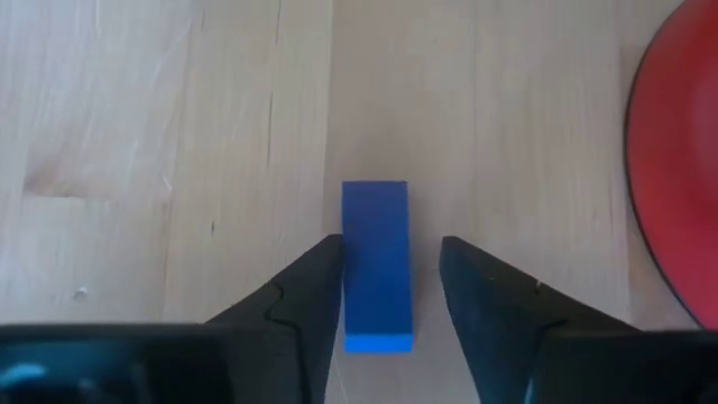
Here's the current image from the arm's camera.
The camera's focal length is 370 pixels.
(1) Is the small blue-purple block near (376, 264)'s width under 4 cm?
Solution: Yep.
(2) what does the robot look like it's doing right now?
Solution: it seems to be lining up its gripper to pick up a blue block from the table.
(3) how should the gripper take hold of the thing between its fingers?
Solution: close the fingers evenly on its two long sides, then lift it straight up.
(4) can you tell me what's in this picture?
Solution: a blue rectangular block sits on a light wooden surface between two dark gripper fingers, with part of a round red object at the right edge.
